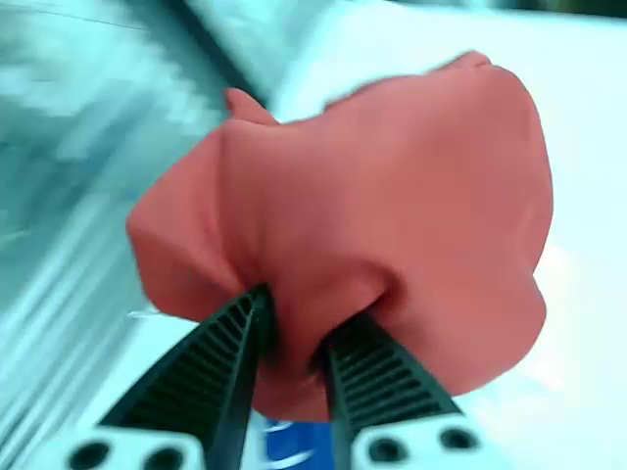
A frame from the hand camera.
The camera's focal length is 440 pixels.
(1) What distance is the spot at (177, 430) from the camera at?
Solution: 8.0 cm
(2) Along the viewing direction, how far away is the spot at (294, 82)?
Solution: 55.3 cm
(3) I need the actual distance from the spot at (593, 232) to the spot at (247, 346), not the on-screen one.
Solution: 33.2 cm
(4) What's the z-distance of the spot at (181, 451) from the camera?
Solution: 7.1 cm
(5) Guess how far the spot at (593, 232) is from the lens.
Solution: 34.3 cm
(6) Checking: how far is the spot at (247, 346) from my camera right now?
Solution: 10.7 cm
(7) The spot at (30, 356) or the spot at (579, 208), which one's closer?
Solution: The spot at (579, 208)
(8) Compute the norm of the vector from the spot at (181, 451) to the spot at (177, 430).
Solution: 0.9 cm
